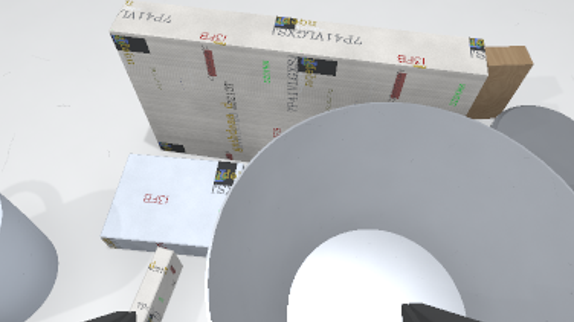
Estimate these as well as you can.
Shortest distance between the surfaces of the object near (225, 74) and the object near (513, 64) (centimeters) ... 6
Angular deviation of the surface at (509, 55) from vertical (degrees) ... 89
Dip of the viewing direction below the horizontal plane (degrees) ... 59
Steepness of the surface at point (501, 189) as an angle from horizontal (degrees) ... 71
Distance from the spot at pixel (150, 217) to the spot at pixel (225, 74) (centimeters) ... 12
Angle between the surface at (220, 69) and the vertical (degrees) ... 0
